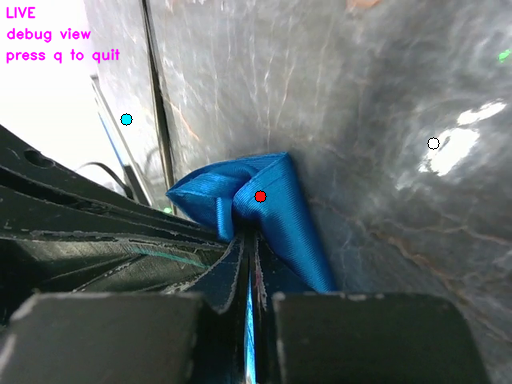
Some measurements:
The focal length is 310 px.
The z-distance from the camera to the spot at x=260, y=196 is 11.3 cm.
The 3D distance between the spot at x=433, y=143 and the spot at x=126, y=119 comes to 38.2 cm.
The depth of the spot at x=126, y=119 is 38.6 cm.
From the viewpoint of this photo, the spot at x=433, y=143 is 7.0 cm away.
